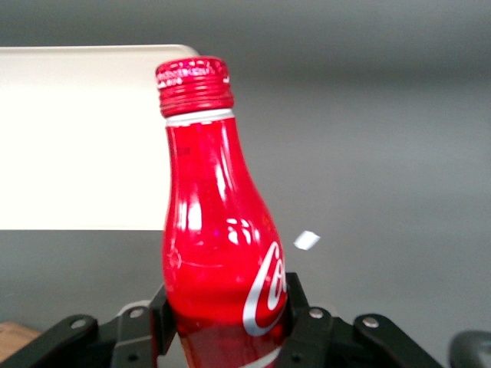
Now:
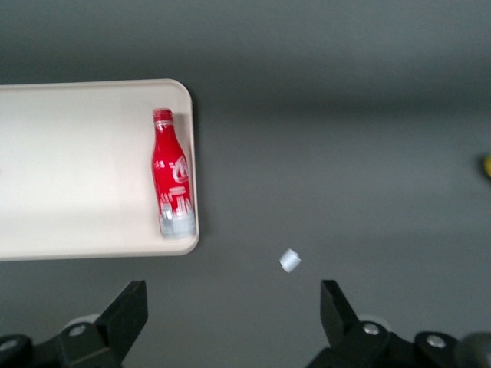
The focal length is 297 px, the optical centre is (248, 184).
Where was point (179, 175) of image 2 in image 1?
hidden
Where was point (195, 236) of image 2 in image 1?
hidden
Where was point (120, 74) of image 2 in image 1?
[123, 38]
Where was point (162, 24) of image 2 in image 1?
out of view
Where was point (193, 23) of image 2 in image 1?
out of view
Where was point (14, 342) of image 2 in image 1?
on the gripper
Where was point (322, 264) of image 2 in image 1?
[342, 245]
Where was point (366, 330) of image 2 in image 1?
on the gripper
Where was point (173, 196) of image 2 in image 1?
hidden
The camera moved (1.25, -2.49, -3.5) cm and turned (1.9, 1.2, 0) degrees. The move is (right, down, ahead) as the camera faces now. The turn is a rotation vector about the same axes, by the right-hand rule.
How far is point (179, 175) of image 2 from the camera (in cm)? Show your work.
Same point in image 1: hidden, so can't triangulate
Estimated depth ≈ 44.0 cm
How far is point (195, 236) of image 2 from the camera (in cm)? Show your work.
Same point in image 1: hidden, so can't triangulate
Estimated depth ≈ 47.7 cm
